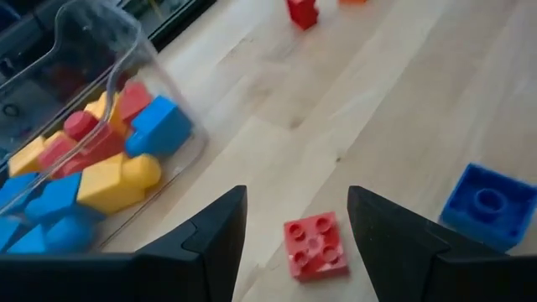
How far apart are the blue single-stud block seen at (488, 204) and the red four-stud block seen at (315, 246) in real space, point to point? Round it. 4 inches
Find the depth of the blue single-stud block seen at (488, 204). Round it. 6 inches
